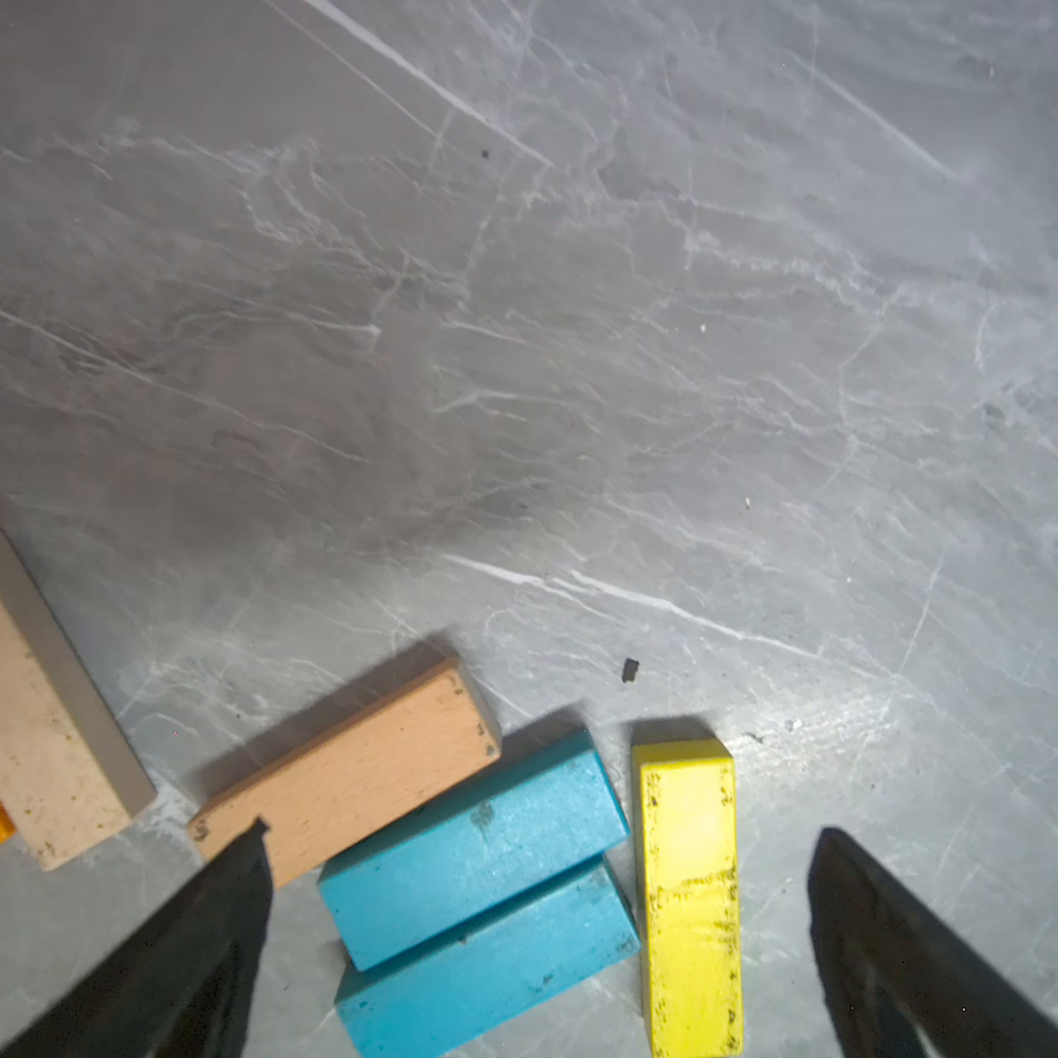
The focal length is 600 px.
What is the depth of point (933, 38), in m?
0.182
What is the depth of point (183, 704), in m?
0.183
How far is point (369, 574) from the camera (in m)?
0.183
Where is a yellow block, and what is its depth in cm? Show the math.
Pixel: (685, 773)
Endpoints: (644, 903), (738, 897)
Size in the image = sqrt((738 - 644)^2 + (903 - 897)^2) = 94 px
Physical size: about 2.9 cm
Depth = focal length * physical size / size in the image = 600 * 2.9 / 94 = 18.5 cm
